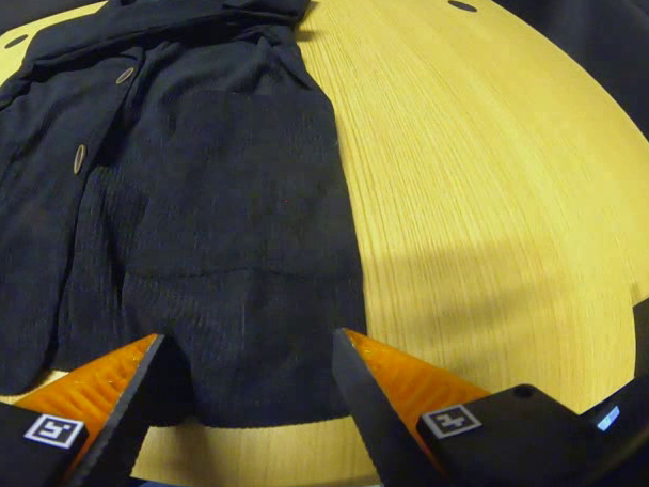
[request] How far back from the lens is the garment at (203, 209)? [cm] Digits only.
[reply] 18.1
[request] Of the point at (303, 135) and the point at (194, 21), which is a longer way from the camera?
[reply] point at (194, 21)
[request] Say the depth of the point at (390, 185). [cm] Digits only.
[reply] 21.3
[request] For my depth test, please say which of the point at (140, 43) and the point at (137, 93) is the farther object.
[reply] point at (140, 43)
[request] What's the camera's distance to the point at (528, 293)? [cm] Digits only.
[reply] 18.0
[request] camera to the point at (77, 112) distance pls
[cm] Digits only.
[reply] 21.9
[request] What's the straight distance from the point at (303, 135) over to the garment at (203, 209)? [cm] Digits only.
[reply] 8.9
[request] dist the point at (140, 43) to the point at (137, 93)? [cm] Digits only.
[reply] 11.2
